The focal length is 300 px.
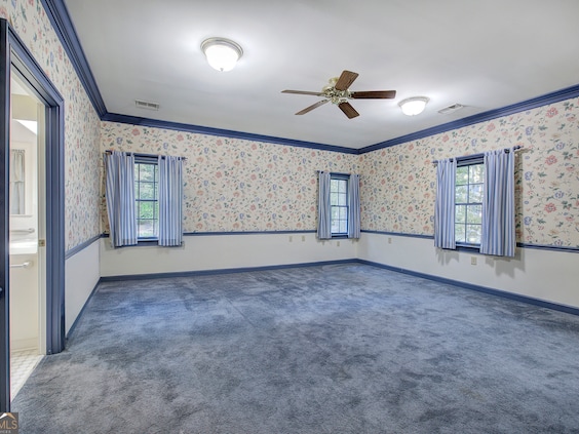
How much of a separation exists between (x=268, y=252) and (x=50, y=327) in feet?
13.0

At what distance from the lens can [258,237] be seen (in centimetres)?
592

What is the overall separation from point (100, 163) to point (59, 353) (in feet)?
10.3

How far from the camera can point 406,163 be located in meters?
5.90

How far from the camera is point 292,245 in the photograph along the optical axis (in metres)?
6.30

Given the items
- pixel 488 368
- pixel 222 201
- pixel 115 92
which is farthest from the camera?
pixel 222 201

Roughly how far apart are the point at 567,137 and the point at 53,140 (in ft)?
18.1

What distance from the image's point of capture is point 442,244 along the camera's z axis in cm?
508

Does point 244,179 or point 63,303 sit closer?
point 63,303

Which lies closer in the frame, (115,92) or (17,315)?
(17,315)

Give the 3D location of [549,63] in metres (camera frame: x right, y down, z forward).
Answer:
(2.60, -1.54, 3.08)

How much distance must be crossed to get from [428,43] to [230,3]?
5.79 ft

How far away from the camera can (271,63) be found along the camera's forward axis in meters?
3.05

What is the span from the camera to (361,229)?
6952mm

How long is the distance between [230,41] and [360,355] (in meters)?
2.93

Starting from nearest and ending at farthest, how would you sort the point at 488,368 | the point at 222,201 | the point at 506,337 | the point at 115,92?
the point at 488,368, the point at 506,337, the point at 115,92, the point at 222,201

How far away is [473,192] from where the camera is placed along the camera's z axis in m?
4.85

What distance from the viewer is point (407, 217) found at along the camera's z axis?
587 cm

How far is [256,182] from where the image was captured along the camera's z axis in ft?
19.4

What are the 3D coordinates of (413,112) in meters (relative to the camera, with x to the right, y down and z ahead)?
(1.64, -1.39, 4.04)

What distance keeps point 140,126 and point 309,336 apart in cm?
426

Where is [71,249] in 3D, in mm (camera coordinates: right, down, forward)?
(-2067, 311, 2806)

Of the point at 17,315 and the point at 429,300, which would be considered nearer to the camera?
the point at 17,315
